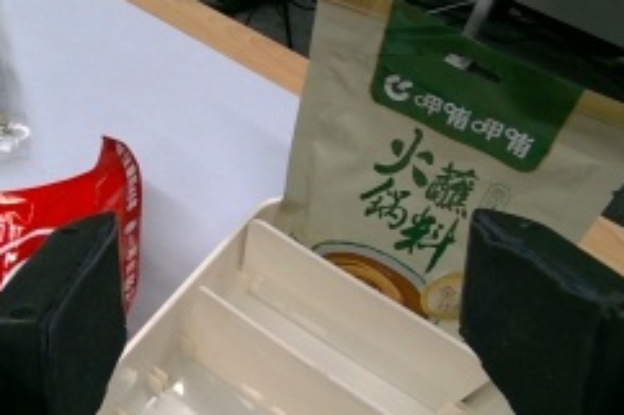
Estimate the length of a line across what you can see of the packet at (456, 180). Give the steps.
Physical size ≈ 12.6 cm
Edge pixels: (300, 109), (579, 236)
Size in pixels = √((579 − 300)² + (236 − 109)²) = 307 px
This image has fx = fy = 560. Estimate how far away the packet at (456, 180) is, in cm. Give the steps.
Distance = focal length × physical size / size in pixels = 560 × 12.6 / 307 = 23.0 cm
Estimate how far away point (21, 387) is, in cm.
6.5
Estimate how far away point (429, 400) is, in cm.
27.7
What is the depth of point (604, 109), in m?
0.181
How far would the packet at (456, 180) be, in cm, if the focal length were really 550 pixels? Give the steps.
Distance = focal length × physical size / size in pixels = 550 × 12.6 / 307 = 22.6 cm
